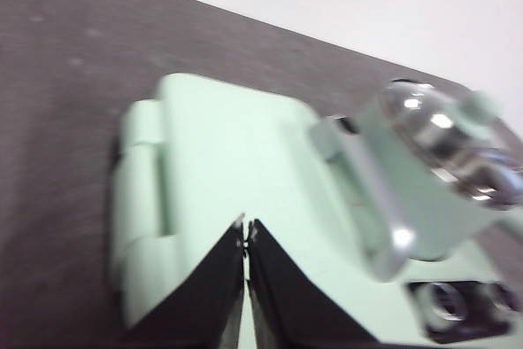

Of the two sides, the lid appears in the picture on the right.
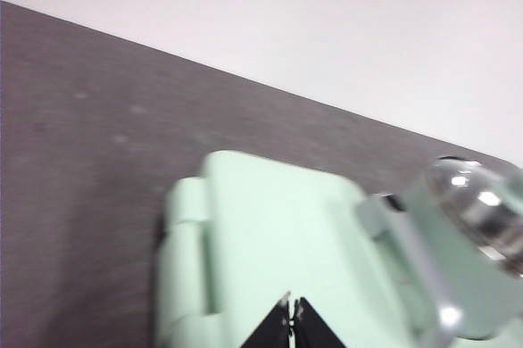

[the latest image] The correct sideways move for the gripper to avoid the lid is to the left.
